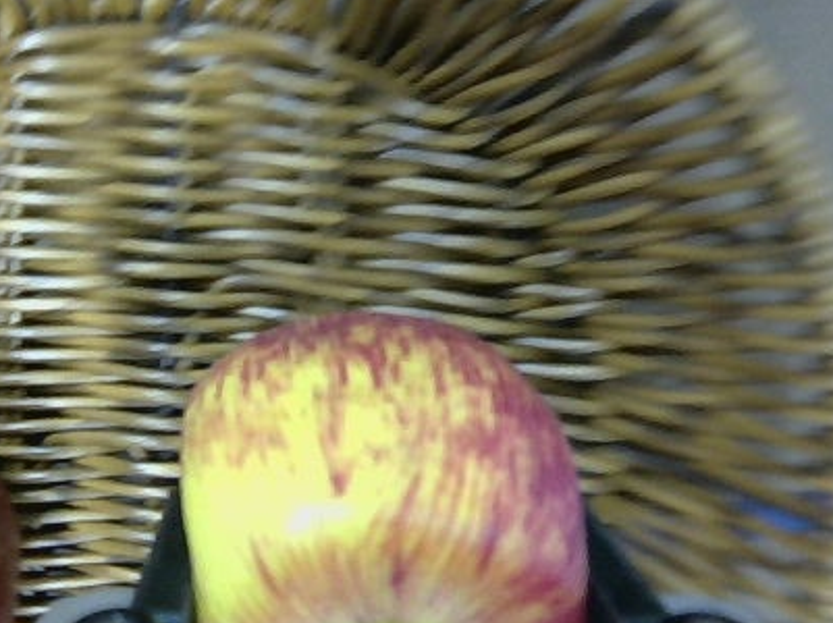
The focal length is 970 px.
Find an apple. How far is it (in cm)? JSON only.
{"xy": [377, 503], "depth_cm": 11.6}
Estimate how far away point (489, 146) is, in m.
0.197
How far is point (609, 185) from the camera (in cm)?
18.6
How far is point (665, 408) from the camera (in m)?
0.198
